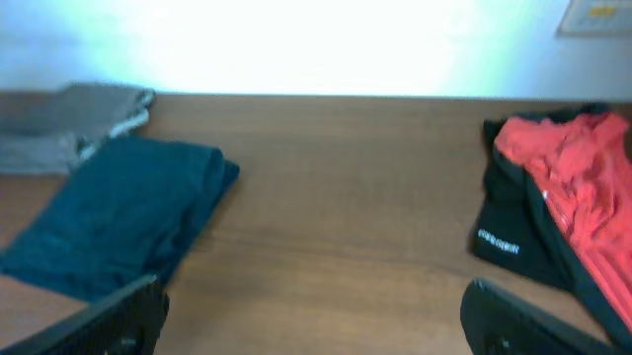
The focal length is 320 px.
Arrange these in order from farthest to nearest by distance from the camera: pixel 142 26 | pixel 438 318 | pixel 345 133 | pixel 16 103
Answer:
pixel 16 103
pixel 142 26
pixel 345 133
pixel 438 318

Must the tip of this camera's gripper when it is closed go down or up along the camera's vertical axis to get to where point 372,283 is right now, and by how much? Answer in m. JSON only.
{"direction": "down", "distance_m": 0.100}

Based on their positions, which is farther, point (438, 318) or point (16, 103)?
point (16, 103)

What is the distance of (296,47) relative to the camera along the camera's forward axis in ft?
2.143

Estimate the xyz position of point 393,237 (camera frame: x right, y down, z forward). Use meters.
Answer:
(0.112, 0.085, 0.449)

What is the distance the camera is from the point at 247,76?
71.4cm

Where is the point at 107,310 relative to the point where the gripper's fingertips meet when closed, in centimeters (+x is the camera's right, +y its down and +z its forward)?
(-4.5, -0.5, -2.5)

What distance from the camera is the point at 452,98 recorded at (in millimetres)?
680

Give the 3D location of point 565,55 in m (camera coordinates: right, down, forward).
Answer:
(0.470, -0.226, 0.591)

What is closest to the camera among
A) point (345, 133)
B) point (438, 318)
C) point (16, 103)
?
point (438, 318)

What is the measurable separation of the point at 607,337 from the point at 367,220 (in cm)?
29.0

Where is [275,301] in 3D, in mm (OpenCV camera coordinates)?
(-47, 154, 394)

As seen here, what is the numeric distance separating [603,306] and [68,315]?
633 mm

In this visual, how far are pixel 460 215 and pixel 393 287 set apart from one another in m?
0.157

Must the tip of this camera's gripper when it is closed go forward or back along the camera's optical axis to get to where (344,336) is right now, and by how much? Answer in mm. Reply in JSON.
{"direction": "forward", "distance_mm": 265}

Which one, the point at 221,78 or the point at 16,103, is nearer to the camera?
the point at 221,78

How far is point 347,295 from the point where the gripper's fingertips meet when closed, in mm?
322

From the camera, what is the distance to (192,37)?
0.665 meters

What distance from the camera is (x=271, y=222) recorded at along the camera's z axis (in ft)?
1.579

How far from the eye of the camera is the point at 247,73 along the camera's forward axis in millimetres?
708

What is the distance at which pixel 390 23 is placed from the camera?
0.595m

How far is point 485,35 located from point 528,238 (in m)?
0.380

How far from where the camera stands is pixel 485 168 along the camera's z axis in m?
0.531

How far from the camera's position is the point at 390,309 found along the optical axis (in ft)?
1.240

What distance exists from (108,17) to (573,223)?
0.890 m

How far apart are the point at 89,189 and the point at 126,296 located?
524 millimetres

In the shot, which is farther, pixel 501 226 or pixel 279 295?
pixel 501 226
